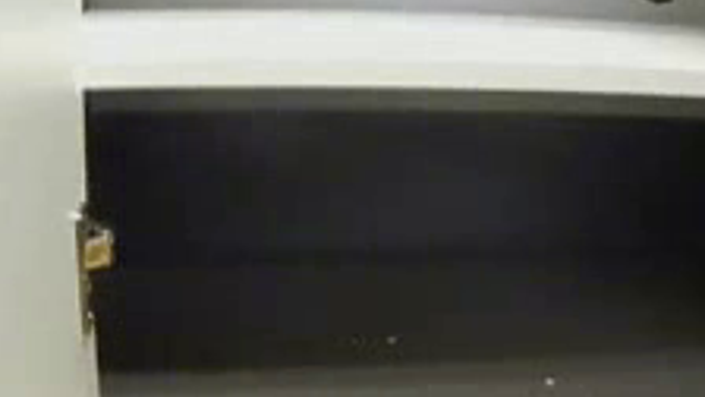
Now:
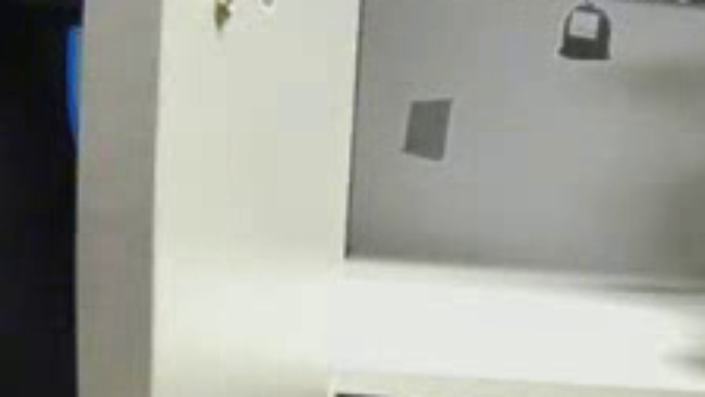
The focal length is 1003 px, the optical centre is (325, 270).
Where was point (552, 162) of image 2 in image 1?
out of view
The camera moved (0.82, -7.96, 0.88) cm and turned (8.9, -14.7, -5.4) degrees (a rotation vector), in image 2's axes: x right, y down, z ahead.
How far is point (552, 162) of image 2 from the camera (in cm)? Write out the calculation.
In image 1: out of view, so can't triangulate
Depth by eye ≈ 66.7 cm
